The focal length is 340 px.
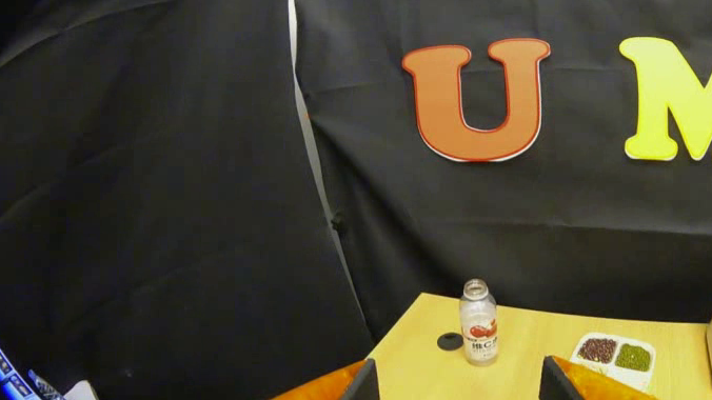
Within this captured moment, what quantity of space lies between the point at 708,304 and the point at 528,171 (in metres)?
0.535

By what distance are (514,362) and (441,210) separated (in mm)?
389

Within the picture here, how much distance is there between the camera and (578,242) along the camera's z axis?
1.759ft

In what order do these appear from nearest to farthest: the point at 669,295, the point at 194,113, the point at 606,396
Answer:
the point at 606,396 < the point at 669,295 < the point at 194,113

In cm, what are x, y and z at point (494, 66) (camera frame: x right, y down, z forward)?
(25.1, -30.8, 57.9)

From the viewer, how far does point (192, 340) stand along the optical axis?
684 millimetres

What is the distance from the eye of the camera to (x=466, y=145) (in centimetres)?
65.1

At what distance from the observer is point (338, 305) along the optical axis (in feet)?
3.250

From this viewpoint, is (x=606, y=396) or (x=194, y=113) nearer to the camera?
(x=606, y=396)

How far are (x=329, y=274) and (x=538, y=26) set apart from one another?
0.883 meters

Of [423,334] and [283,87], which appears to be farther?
[283,87]

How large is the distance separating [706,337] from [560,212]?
1.351ft

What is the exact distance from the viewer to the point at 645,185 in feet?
1.455

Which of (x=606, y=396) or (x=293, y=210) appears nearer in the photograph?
(x=606, y=396)

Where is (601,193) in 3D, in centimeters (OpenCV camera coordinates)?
(44.7, -2.3, 49.9)

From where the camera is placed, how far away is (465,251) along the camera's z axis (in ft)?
2.261

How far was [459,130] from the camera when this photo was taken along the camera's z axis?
65.1 centimetres

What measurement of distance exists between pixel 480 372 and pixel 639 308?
39.3 centimetres

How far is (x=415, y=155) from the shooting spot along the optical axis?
0.725m

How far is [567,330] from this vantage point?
473 millimetres

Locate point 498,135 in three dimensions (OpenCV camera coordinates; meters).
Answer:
(0.272, -0.150, 0.606)

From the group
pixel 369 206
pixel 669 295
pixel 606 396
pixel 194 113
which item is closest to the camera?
pixel 606 396

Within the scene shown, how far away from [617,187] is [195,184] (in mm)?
867
